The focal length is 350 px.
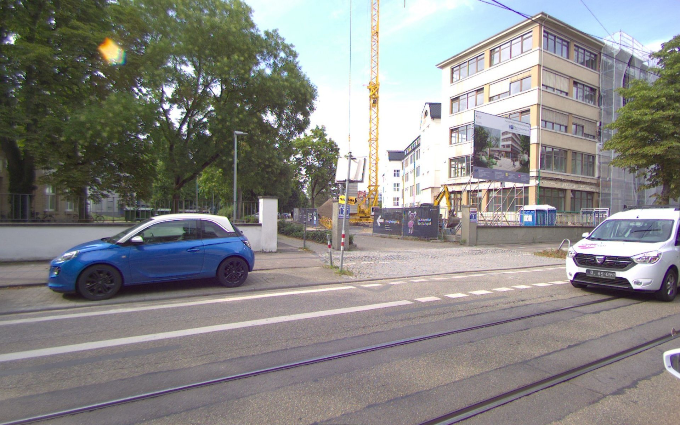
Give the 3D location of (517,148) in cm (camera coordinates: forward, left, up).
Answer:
(2060, -1036, 377)

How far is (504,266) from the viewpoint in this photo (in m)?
11.1

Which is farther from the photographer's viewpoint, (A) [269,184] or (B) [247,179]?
(B) [247,179]

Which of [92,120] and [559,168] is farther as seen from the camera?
[559,168]

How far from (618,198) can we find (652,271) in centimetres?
4367

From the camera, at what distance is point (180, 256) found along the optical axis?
22.3 feet

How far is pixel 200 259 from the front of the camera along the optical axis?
6.97 m

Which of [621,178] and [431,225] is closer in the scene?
[431,225]

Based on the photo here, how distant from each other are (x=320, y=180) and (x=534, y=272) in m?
37.1

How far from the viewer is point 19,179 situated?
1747 centimetres

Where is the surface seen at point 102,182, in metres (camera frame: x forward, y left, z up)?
(16.19, 11.14, 1.46)

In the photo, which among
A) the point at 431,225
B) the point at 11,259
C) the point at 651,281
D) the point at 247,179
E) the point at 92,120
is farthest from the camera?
the point at 247,179

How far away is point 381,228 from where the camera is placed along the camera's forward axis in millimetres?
24399

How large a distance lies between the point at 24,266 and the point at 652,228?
1577 centimetres

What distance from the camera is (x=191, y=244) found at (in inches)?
272

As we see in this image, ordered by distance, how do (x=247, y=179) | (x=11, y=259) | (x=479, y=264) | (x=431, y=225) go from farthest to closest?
(x=247, y=179) > (x=431, y=225) > (x=479, y=264) > (x=11, y=259)

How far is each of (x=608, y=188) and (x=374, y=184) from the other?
26.8 metres

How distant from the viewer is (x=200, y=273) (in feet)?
23.1

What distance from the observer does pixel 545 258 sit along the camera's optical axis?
1337 cm

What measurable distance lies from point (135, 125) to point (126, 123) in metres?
0.33

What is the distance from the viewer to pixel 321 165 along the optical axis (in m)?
47.4

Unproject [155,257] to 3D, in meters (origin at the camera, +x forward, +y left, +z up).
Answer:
(6.55, 3.51, -0.76)

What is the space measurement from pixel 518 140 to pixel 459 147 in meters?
23.8
